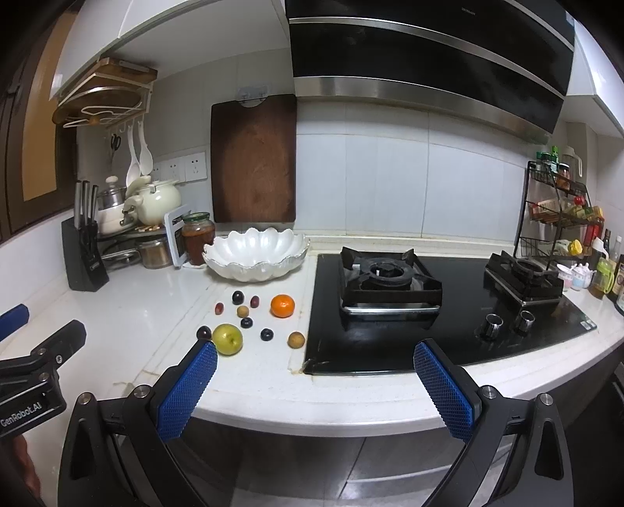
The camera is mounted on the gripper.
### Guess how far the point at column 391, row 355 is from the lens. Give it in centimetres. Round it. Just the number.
34

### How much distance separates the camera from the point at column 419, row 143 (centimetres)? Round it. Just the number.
60

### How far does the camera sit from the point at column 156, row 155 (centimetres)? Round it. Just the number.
65

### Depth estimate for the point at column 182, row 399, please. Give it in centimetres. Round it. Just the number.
7

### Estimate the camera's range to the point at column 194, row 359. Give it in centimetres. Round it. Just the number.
8

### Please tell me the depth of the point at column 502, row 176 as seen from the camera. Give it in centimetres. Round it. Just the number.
61

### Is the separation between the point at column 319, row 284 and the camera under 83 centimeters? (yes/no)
yes

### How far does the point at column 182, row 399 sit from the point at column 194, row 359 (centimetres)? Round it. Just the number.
2

